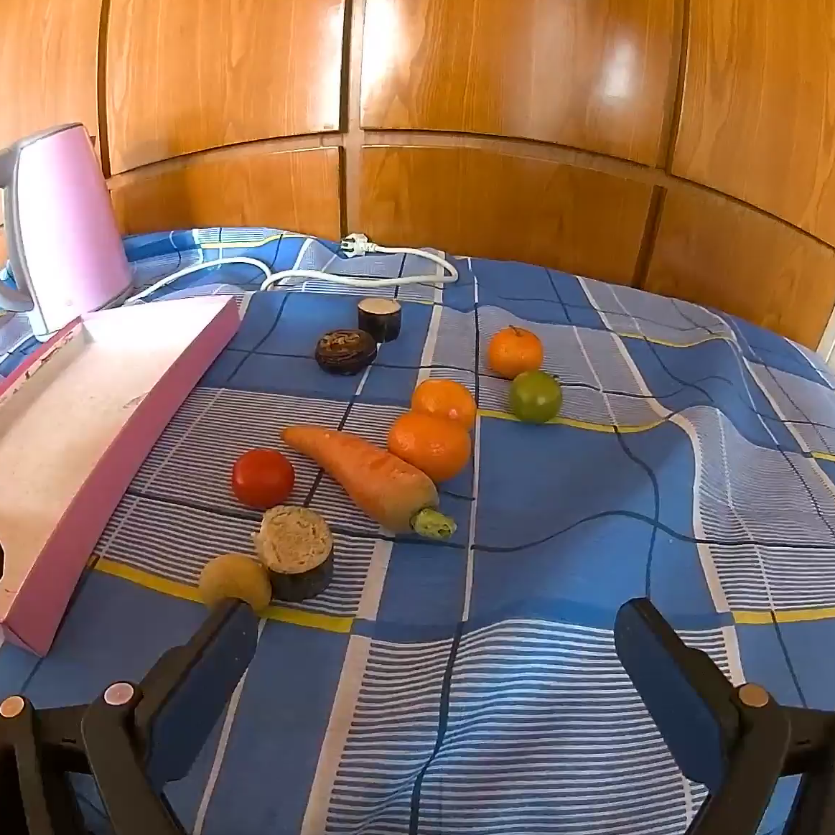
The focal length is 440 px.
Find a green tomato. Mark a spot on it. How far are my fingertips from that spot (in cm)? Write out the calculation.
Where the fingertips would meet: pixel (437, 591), depth ≈ 12.9 cm
Green tomato: pixel (537, 398), depth ≈ 26.0 cm
Forward = object depth - fingertip depth = 26.0 - 12.9 = 13.1 cm
Right of the fingertips ≈ 6.1 cm
Down from the fingertips ≈ -8.0 cm
Distance = sqrt(forward^2 + right^2 + down^2) = sqrt(13.1^2 + 6.1^2 + (-8.0)^2) = 16.5 cm
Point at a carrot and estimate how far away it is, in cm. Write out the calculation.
Location: (393, 491)
Opposite edges: (353, 500), (389, 452)
Span in pixels = sqrt((389 - 353)^2 + (500 - 452)^2) = 60 px
Actual span ≈ 2.7 cm
Depth = focal length * actual span / span in pixels = 440 * 2.7 / 60 = 19.8 cm
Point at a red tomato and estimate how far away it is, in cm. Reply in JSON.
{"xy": [262, 472], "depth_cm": 19.4}
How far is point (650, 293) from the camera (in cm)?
49.3
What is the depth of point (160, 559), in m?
0.172
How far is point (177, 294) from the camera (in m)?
0.388
